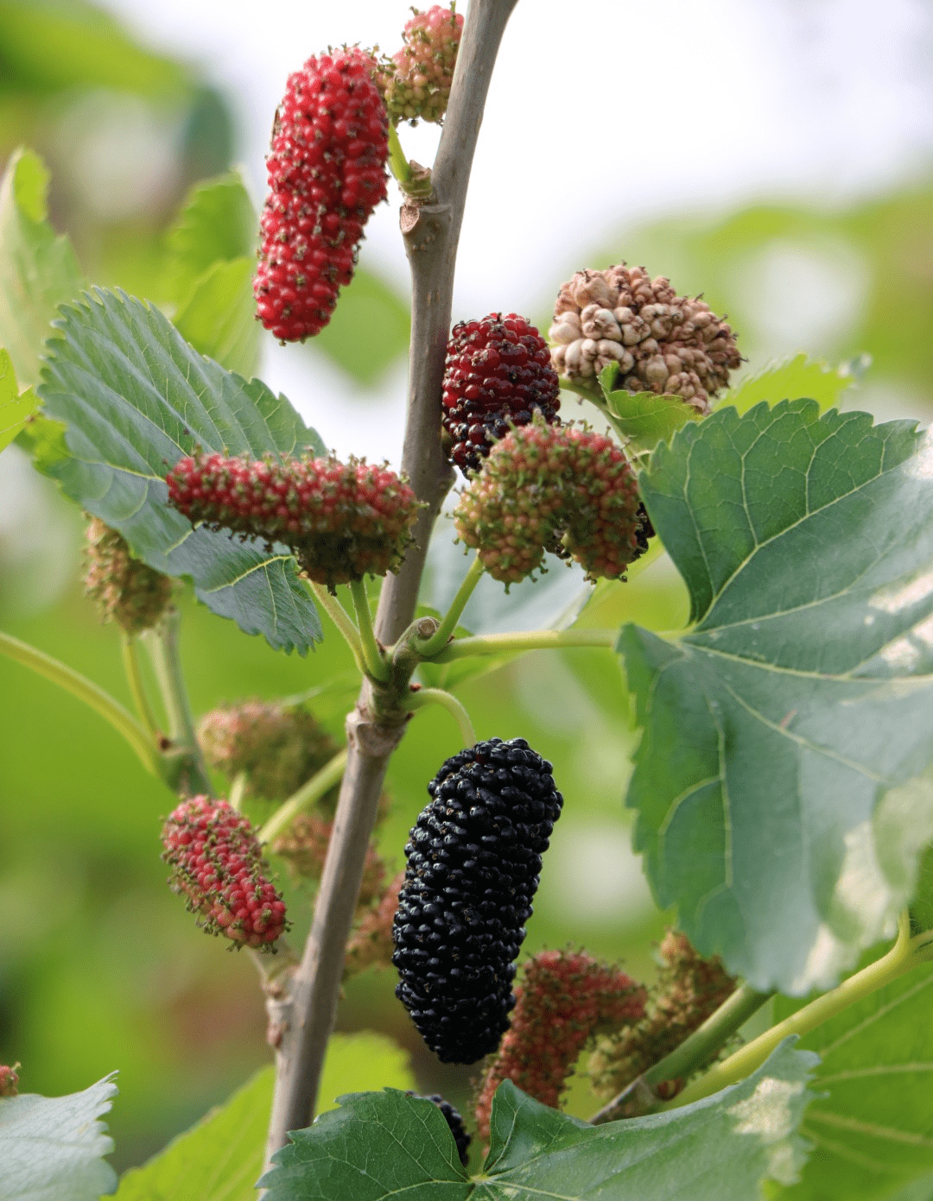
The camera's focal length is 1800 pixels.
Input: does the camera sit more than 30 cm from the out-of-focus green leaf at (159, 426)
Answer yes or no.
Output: no
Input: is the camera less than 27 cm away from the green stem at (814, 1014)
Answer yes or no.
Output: yes
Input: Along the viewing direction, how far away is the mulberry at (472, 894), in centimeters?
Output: Maybe 16.1 cm.
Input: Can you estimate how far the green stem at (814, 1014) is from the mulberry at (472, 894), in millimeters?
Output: Just about 36 mm.
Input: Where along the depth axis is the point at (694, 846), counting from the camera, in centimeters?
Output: Estimated at 14.3 cm.
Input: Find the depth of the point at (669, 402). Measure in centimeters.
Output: Approximately 16.6 cm.
